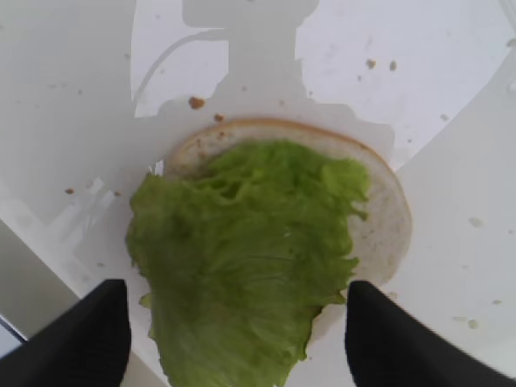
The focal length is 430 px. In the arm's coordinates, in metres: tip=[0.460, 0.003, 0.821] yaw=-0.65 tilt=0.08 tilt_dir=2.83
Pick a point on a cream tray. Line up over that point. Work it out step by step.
Cream tray: at (446, 106)
Going straight down, the gripper lands at: (240, 290)
Error right in the image ≈ 0.062 m
Error up in the image ≈ 0.050 m
Image right, in the arm's axes = (cos(yaw), sin(yaw)) = (cos(-0.65), sin(-0.65)) = (0.796, -0.605)
Image up, in the arm's axes = (-sin(yaw), cos(yaw)) = (0.605, 0.796)
Move = error right × image right + error up × image up = 0.062 × (0.796, -0.605) + 0.050 × (0.605, 0.796) = (0.080, 0.002) m
Goal = tip + move = (0.460, 0.003) + (0.080, 0.002) = (0.540, 0.005) m
Distance to move = √(0.080² + 0.002²) = 0.080 m
Lined up before the move (within 0.02 m)? 0.080 ≥ 0.02, so no
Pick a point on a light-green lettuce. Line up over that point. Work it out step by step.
Light-green lettuce: at (245, 263)
Going straight down, the gripper lands at: (240, 290)
Error right in the image ≈ 0.001 m
Error up in the image ≈ 0.008 m
Image right, in the arm's axes = (cos(yaw), sin(yaw)) = (cos(-0.65), sin(-0.65)) = (0.796, -0.605)
Image up, in the arm's axes = (-sin(yaw), cos(yaw)) = (0.605, 0.796)
Move = error right × image right + error up × image up = 0.001 × (0.796, -0.605) + 0.008 × (0.605, 0.796) = (0.006, 0.006) m
Goal = tip + move = (0.460, 0.003) + (0.006, 0.006) = (0.466, 0.009) m
Distance to move = √(0.006² + 0.006²) = 0.008 m
Lined up before the move (within 0.02 m)? 0.008 < 0.02, so yes
